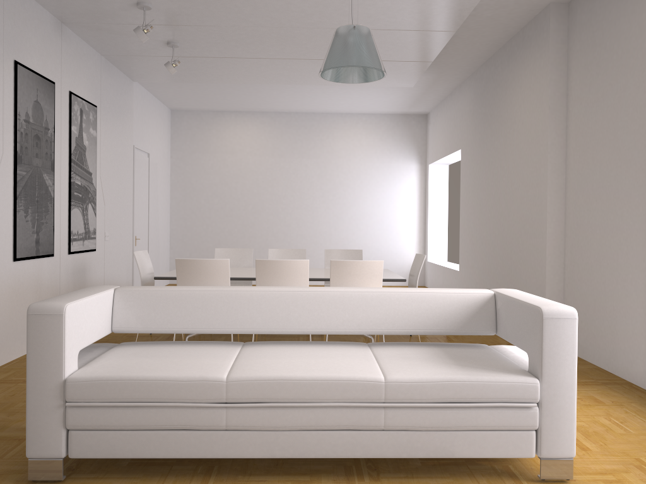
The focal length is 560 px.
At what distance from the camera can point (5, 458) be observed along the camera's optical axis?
2.91m

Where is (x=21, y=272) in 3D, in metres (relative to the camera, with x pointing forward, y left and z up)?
(5.10, 2.75, -0.39)

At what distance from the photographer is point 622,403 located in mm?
3950

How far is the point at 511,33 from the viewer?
21.5ft

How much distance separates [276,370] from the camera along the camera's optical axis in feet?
8.90

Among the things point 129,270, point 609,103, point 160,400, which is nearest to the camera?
point 160,400

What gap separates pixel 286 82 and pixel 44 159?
12.6 feet

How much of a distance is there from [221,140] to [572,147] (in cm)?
738

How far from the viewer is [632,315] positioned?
14.7 feet

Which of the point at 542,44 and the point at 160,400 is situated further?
the point at 542,44

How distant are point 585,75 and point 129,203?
241 inches

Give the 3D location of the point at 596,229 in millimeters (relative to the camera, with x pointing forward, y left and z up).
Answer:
(5035, -2462, 11)

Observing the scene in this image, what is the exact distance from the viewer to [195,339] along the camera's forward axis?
5.94 m

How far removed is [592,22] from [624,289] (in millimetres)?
2472

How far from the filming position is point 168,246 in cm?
1115

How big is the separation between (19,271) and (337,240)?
23.0 feet

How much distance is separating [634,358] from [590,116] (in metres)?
2.20

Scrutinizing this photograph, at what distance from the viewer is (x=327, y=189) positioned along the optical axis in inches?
447

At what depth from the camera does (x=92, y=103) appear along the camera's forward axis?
6705 millimetres

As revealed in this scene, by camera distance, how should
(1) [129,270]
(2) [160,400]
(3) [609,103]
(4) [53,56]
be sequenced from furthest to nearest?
(1) [129,270]
(4) [53,56]
(3) [609,103]
(2) [160,400]

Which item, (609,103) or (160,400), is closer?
(160,400)

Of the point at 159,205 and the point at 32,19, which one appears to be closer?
the point at 32,19

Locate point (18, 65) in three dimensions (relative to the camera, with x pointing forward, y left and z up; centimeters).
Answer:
(497, 271, 147)
